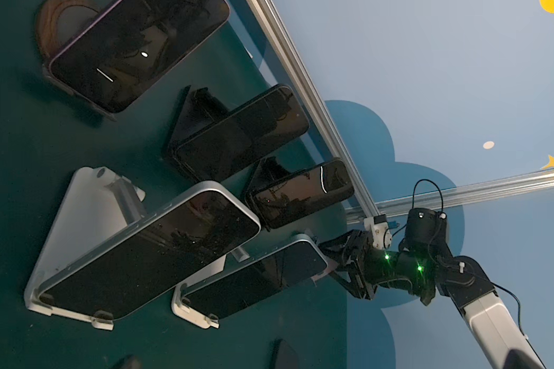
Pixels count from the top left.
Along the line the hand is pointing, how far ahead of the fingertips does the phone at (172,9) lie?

Roughly 24.2 centimetres ahead of the tips.

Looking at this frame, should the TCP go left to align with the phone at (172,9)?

Yes.

